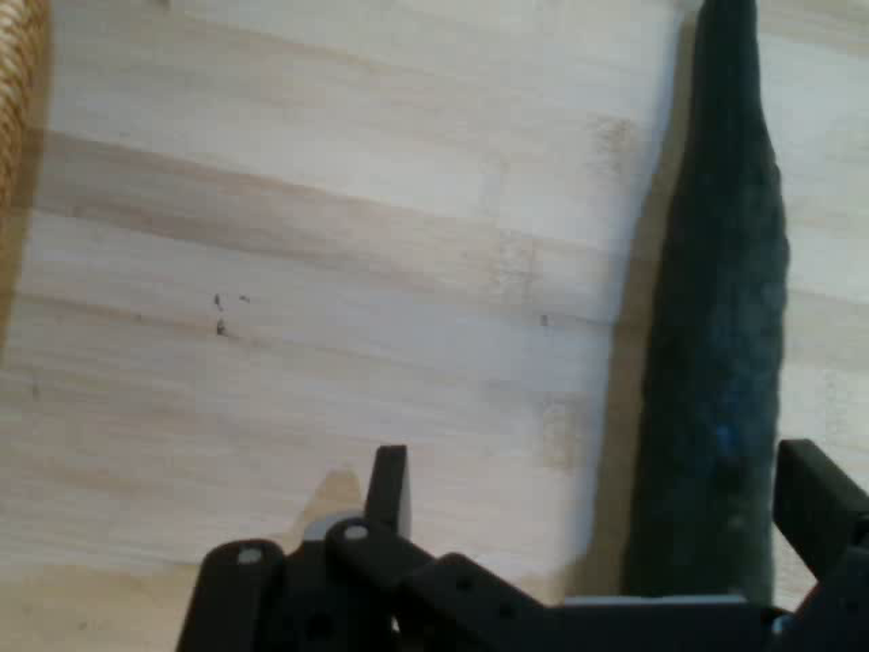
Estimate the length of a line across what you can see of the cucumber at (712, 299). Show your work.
True size ≈ 4.0 cm
Endpoints: (653, 294), (786, 306)
Apparent size = √((786 - 653)² + (306 - 294)²) = 134 px
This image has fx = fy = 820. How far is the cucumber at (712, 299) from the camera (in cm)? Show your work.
Distance = focal length × true size / apparent size = 820 × 4.0 / 134 = 24.5 cm
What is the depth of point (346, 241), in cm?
24.2
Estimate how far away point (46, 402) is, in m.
0.215
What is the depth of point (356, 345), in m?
0.233
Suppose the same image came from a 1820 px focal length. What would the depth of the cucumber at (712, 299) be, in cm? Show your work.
Distance = focal length × true size / apparent size = 1820 × 4.0 / 134 = 54.3 cm
